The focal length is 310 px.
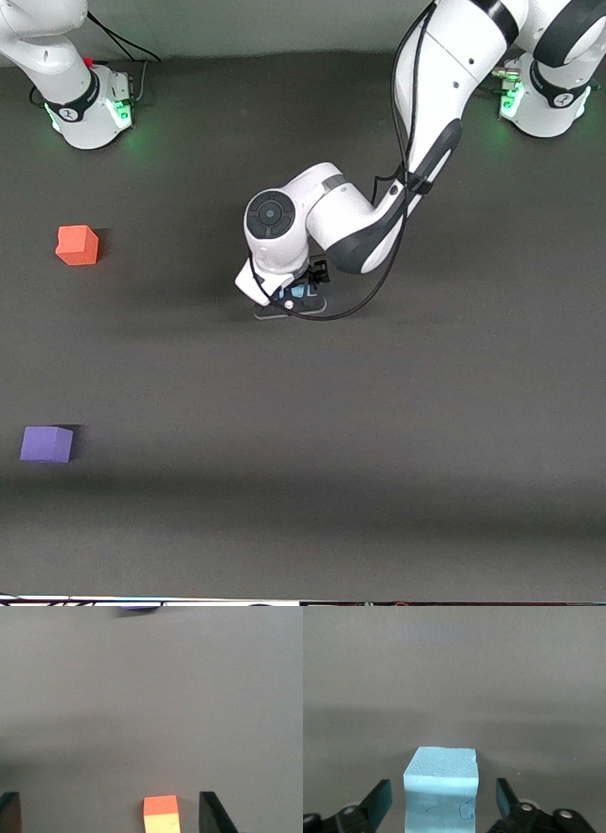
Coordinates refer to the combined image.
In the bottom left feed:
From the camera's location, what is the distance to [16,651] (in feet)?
1.728

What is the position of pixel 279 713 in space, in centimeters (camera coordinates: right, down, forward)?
(22.6, -1.2, 56.1)

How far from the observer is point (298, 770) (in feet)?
1.943

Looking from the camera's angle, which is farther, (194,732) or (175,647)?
(194,732)

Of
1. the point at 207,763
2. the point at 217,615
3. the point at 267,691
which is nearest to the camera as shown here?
the point at 217,615

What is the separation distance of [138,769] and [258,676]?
0.277 metres

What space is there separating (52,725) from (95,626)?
0.204 m

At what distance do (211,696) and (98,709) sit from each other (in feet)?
0.675

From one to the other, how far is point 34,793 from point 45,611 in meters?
0.356

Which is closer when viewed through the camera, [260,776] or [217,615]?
[217,615]

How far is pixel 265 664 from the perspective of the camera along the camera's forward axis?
1.763 feet

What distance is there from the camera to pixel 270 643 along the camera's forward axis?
20.75 inches

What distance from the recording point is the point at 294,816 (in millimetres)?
619

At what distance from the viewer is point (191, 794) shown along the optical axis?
605 millimetres

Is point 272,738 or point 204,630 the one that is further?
point 272,738

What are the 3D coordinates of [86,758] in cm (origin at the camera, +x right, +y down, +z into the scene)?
(-12.5, 7.5, 58.5)

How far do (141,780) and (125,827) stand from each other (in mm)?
111

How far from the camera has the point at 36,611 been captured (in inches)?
19.97

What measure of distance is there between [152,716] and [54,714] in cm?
18.2

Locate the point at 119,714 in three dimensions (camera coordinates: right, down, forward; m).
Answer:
(-0.060, -0.011, 0.560)

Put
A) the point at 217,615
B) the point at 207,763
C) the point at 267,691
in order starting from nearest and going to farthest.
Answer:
the point at 217,615 → the point at 267,691 → the point at 207,763

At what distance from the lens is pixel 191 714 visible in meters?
0.561

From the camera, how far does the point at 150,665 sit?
53.6 cm
